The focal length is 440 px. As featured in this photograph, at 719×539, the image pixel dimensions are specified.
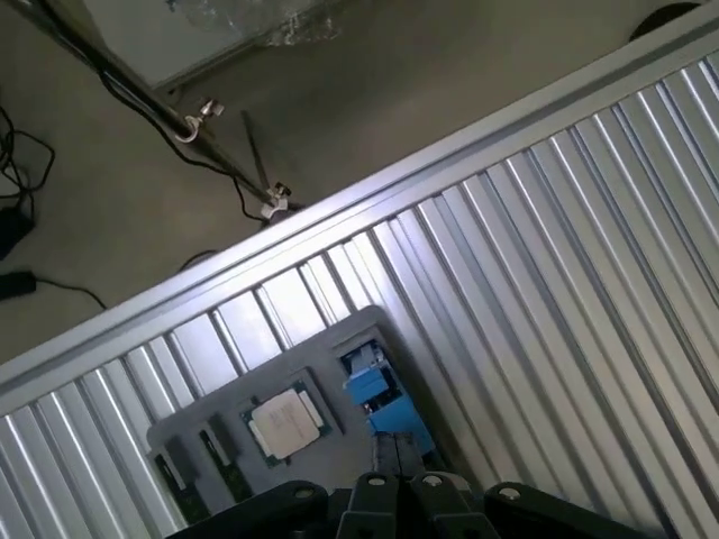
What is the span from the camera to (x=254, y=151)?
1186 millimetres

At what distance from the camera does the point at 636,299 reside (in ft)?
1.121

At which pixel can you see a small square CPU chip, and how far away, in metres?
(285,425), 0.318 metres

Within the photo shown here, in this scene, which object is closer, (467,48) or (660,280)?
(660,280)

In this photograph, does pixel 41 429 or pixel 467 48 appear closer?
pixel 41 429

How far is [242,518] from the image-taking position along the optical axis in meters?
0.094

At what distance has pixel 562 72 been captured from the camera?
1210mm

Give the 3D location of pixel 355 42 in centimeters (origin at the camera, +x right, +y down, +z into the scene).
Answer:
(-0.9, -64.6, 122.0)

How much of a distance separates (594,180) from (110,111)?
1285 millimetres

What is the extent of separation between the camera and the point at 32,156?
1204 millimetres

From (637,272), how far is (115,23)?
1.260 meters

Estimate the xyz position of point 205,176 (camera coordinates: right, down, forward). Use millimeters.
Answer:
(-419, -267, 1201)

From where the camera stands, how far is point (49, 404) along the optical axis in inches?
13.52

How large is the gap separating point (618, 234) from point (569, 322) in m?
0.081

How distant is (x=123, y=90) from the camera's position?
32.1cm

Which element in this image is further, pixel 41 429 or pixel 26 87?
pixel 26 87

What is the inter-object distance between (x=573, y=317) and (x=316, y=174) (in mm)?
948

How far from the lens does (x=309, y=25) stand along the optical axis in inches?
43.52
